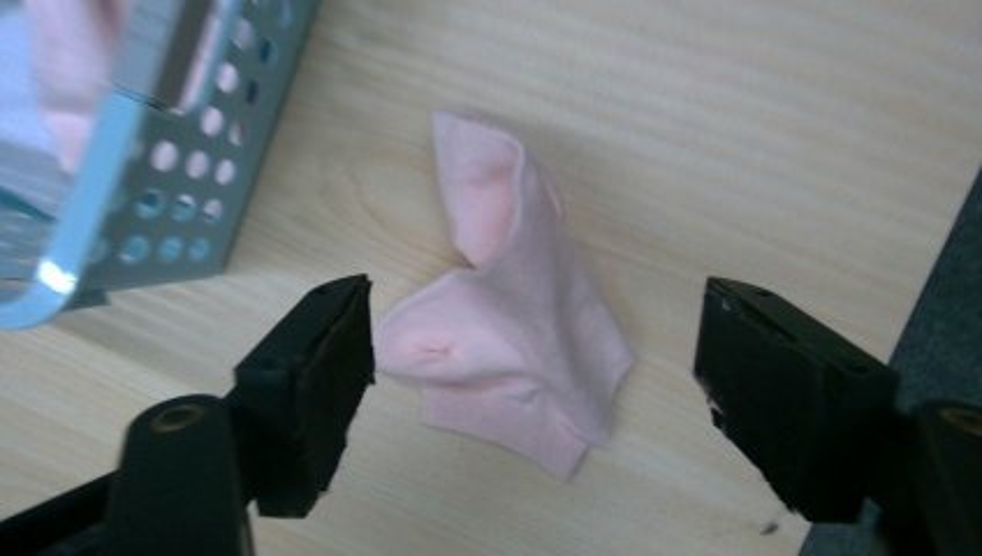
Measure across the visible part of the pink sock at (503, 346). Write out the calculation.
Physical size: about 10.3 cm
Edges: (480, 437), (548, 180)
Size in pixels = sqrt((548 - 480)^2 + (437 - 180)^2) = 266 px
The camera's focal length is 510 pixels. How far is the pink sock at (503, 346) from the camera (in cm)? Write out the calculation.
Distance = focal length * physical size / size in pixels = 510 * 10.3 / 266 = 19.7 cm
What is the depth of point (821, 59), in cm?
18.1
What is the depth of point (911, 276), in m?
0.180
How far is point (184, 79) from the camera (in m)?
0.126
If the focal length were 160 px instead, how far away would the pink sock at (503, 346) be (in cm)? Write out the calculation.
Distance = focal length * physical size / size in pixels = 160 * 10.3 / 266 = 6.2 cm
